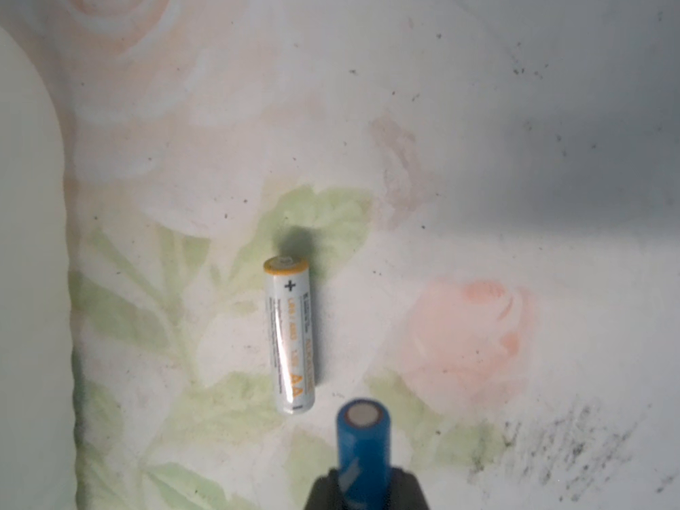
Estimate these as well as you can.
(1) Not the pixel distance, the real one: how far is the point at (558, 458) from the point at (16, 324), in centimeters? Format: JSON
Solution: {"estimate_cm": 17.7}
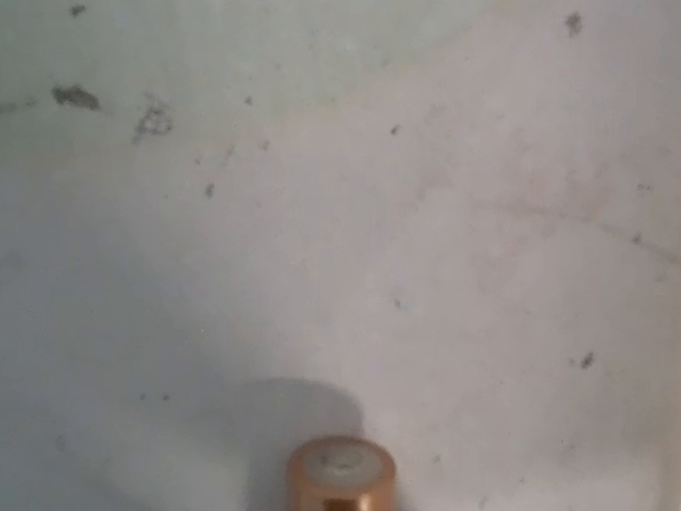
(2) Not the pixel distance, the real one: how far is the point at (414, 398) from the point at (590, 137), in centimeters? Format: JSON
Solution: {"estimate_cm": 4.0}
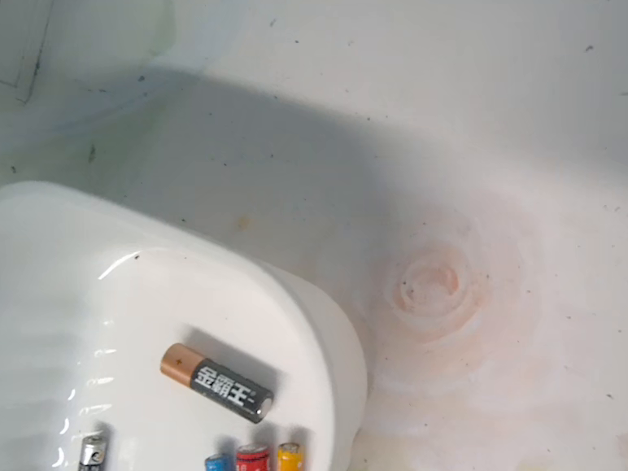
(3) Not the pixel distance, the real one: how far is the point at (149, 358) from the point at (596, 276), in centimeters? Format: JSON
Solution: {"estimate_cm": 20.1}
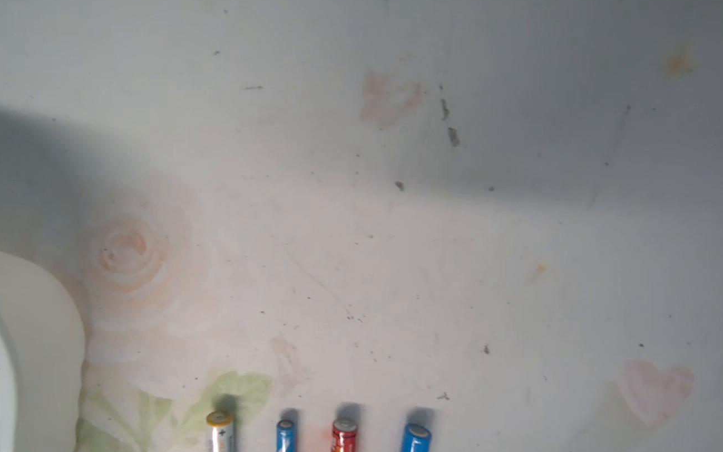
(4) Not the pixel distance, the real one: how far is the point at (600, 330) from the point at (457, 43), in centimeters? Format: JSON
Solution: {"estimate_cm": 15.3}
